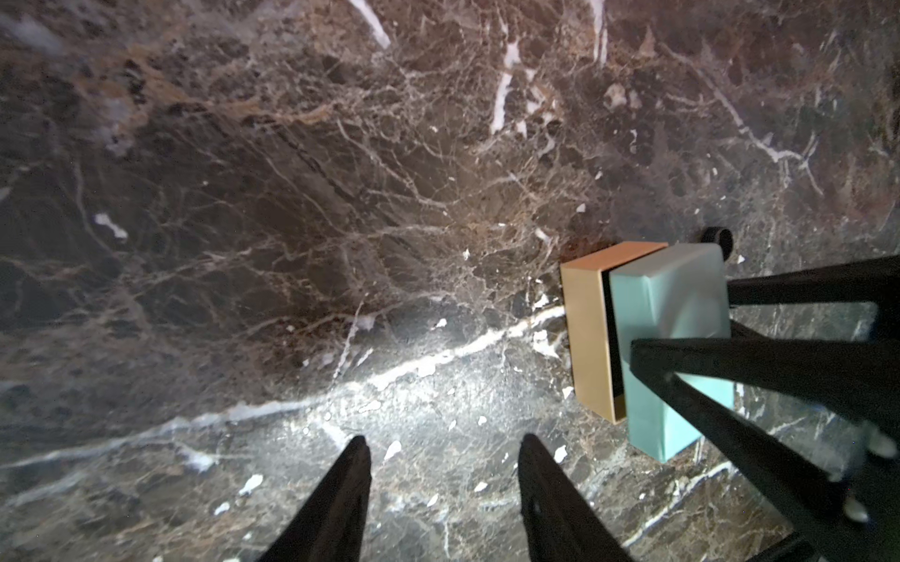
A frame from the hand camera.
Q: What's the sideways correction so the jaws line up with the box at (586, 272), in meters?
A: I'd say 0.069 m right.
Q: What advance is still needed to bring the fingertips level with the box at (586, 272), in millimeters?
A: The box at (586, 272) is 73 mm ahead.
